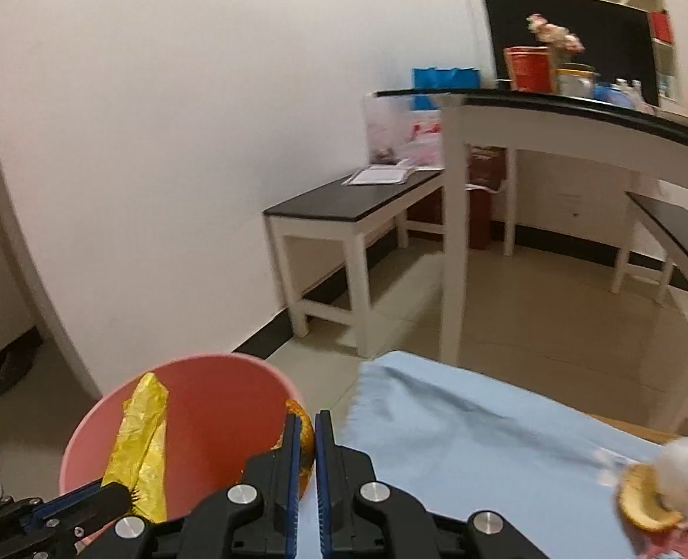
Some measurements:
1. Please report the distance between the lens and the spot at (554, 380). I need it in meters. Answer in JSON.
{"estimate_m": 0.932}
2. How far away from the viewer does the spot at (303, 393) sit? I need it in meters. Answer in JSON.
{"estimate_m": 0.994}
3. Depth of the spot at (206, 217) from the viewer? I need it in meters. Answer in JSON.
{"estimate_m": 0.874}
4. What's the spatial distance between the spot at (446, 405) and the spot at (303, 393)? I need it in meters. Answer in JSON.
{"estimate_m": 0.776}
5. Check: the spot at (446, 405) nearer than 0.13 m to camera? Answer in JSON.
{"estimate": false}
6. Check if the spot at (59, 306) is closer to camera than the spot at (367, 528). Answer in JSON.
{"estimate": false}
